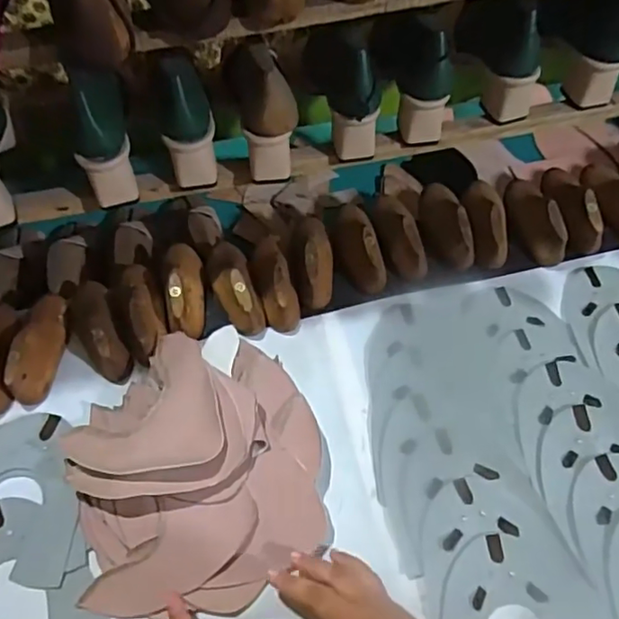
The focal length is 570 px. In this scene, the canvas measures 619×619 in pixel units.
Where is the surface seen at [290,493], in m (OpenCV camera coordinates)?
(-0.018, 0.174, 0.543)

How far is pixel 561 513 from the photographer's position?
1.857 feet

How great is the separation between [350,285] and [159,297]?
0.232 metres

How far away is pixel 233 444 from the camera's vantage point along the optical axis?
53.8cm

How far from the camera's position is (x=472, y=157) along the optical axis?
40.13 inches

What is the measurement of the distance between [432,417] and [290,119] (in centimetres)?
35.2

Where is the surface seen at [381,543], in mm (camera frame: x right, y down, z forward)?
(70, 228, 559)

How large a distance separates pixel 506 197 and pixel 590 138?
0.380m

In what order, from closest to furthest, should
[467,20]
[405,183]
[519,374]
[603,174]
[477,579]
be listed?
[477,579], [519,374], [467,20], [603,174], [405,183]

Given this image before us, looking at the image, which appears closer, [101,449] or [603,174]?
[101,449]

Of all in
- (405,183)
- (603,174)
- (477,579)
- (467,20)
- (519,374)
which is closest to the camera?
(477,579)

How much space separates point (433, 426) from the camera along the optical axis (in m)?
0.616

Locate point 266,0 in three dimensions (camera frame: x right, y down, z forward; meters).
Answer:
(-0.037, -0.265, 0.492)

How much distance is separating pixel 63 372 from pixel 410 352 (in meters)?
0.401

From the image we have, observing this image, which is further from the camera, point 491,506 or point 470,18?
point 470,18

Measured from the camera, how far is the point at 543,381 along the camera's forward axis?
63.6 centimetres

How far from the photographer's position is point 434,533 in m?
0.556

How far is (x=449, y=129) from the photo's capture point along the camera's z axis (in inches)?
28.10

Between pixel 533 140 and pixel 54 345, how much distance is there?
0.869 m

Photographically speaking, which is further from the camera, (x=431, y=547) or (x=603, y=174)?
(x=603, y=174)

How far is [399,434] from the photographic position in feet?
2.018

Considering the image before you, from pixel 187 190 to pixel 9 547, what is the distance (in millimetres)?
418

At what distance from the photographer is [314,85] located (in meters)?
0.710
